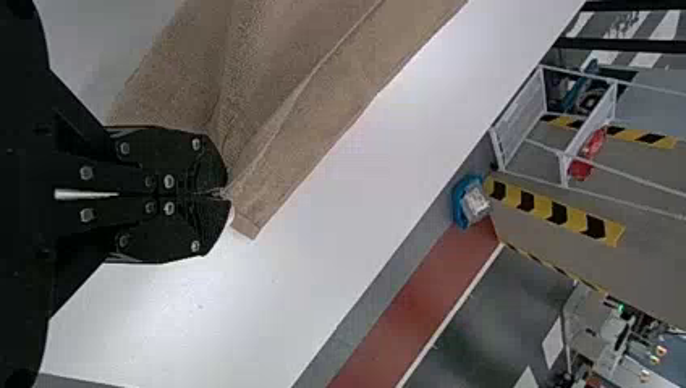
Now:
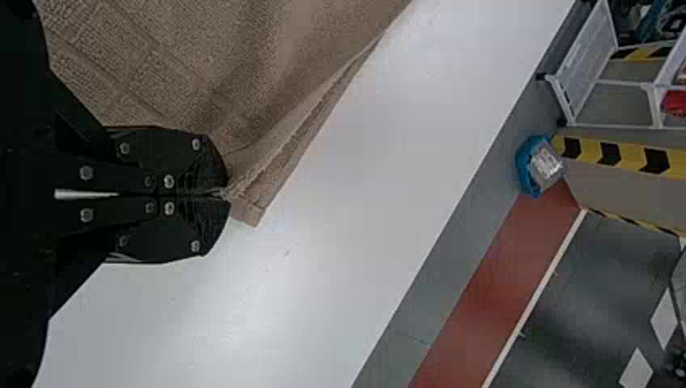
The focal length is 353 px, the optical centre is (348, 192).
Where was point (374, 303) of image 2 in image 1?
[326, 319]
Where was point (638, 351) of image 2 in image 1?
[528, 369]
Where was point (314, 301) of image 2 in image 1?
[287, 316]
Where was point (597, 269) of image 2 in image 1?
[506, 295]
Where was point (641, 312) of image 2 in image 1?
[536, 335]
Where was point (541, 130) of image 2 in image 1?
[476, 171]
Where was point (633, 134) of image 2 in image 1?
[545, 189]
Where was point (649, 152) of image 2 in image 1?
[555, 206]
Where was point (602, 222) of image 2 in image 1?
[514, 256]
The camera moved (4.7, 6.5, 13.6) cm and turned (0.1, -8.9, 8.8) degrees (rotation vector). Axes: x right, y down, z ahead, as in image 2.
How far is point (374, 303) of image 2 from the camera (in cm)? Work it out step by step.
In image 1: (326, 319)
Lens distortion: small
Corrected for the turn = (326, 319) rotated by (-0.1, 8.9, -8.8) degrees = (401, 318)
Parallax in x = 401 − 374 = 27 px
Pixels from centre = 401 − 348 = 53 px
Depth = (focal length × move right − pixels from centre × move ahead) ÷ parallax = (353 × 4.7 − 53 × 13.6) ÷ 27 = (1659.1 − 720.8) ÷ 27 = 938.3 ÷ 27 = 34.8 cm
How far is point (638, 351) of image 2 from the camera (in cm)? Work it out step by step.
In image 1: (528, 369)
Lens distortion: small
Corrected for the turn = (528, 369) rotated by (-0.1, 8.9, -8.8) degrees = (633, 351)
Parallax in x = 633 − 638 = -5 px, too small to triangulate
Depth by eye ≈ 480.2 cm
